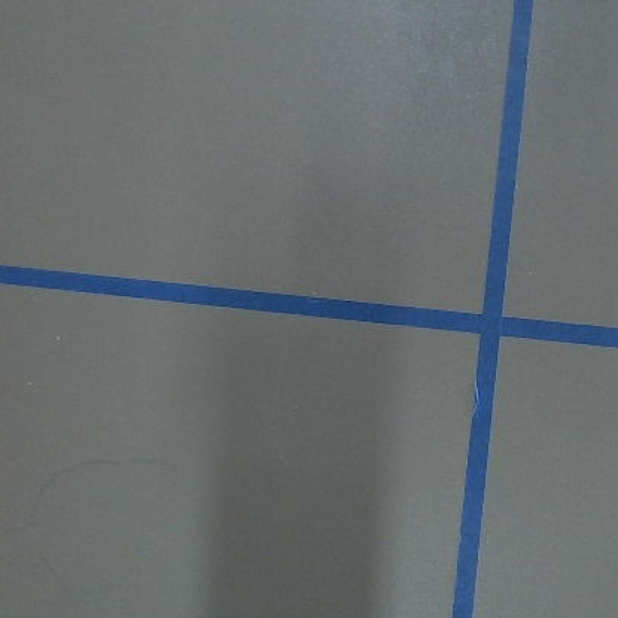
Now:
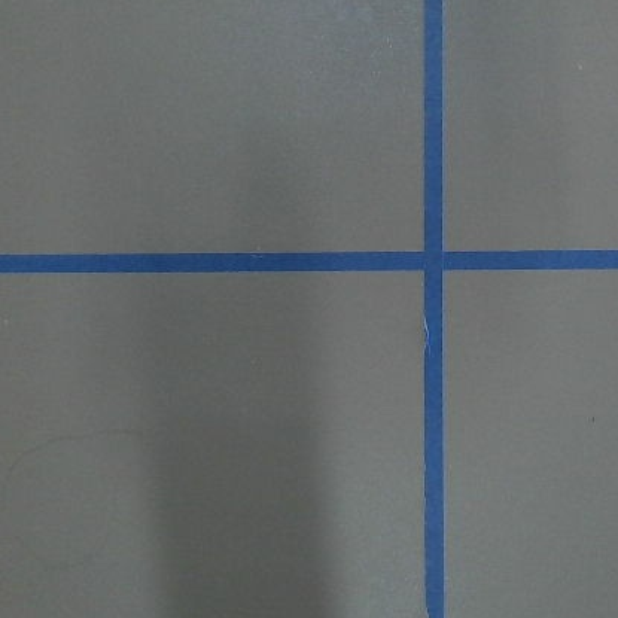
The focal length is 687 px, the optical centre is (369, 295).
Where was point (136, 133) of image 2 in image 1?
[206, 165]
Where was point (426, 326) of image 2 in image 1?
[477, 392]
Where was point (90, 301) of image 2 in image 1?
[141, 327]
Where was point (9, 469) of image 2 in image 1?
[42, 486]
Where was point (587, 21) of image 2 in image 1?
out of view
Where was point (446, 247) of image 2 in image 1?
[505, 313]
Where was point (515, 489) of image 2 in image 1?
[553, 573]
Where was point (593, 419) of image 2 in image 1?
out of view
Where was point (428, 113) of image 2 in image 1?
[501, 174]
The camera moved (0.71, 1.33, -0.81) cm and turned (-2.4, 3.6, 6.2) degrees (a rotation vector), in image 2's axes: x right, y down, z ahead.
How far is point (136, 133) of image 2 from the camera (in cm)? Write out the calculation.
In image 1: (206, 165)
Lens distortion: small
With the camera's turn undone = (206, 165) rotated by (2.4, -3.6, -6.2) degrees = (143, 154)
Shift in y = 154 - 133 = 21 px
Pixels from centre = 154 - 295 = -141 px
Depth = (focal length × move down - pixels from centre × move ahead) / shift = (687 × 1.33 - (-141) × (-0.81)) / 21 = (913.71 - 114.21) / 21 = 799.5 / 21 = 38.1 cm
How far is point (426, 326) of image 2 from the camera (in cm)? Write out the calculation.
In image 1: (477, 392)
Lens distortion: small
With the camera's turn undone = (477, 392) rotated by (2.4, -3.6, -6.2) degrees = (441, 352)
Shift in y = 352 - 326 = 26 px
Pixels from centre = 352 - 295 = 57 px
Depth = (focal length × move down - pixels from centre × move ahead) / shift = (687 × 1.33 - 57 × (-0.81)) / 26 = (913.71 - (-46.17)) / 26 = 959.88 / 26 = 36.9 cm
